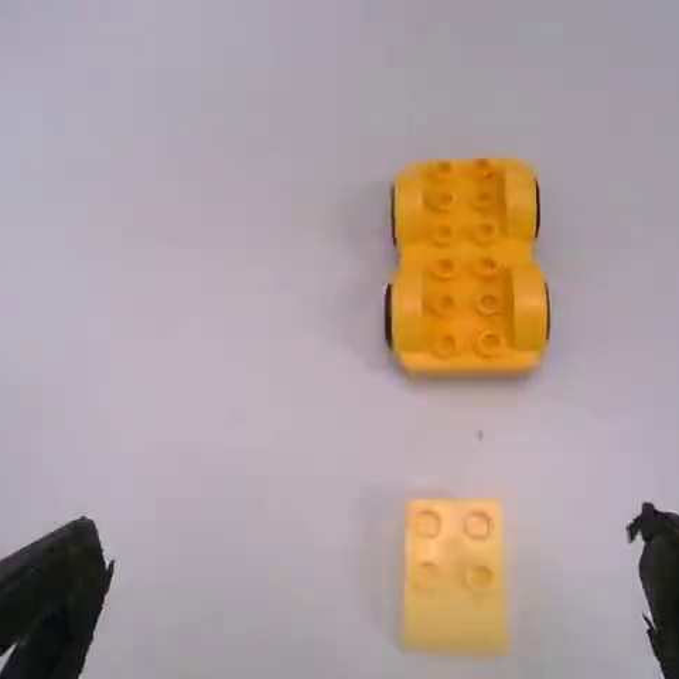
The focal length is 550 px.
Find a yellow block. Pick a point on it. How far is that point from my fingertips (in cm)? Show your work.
Where the fingertips would meet: at (374, 545), depth ~ 9.5 cm
Yellow block: at (454, 583), depth ~ 17.4 cm
Ahead = object depth - fingertip depth = 17.4 - 9.5 = 7.9 cm
Right of the fingertips ~ 2.6 cm
Down from the fingertips ~ 4.1 cm
Straight-line distance = sqrt(ahead**2 + right**2 + down**2) = sqrt(7.9**2 + 2.6**2 + 4.1**2) = 9.3 cm
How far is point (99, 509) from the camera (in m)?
0.221
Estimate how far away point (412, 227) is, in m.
0.220
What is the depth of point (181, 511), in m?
0.216
